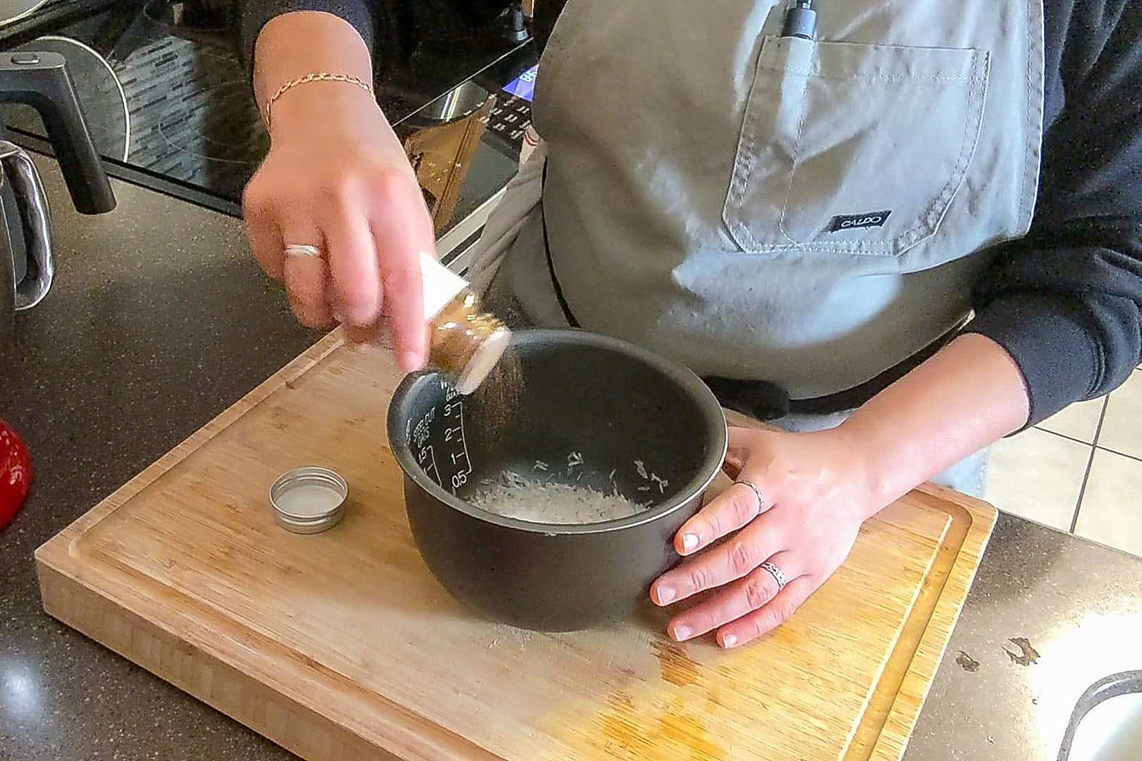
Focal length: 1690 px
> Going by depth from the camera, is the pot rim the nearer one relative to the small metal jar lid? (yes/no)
Yes
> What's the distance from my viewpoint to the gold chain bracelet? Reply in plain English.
The camera depth at the gold chain bracelet is 0.944 m.
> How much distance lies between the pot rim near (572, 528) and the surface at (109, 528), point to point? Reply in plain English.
The actual distance between the pot rim near (572, 528) and the surface at (109, 528) is close to 0.284 m.
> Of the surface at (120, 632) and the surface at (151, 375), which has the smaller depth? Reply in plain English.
Between the surface at (151, 375) and the surface at (120, 632), the nearer to the camera turns out to be the surface at (120, 632).
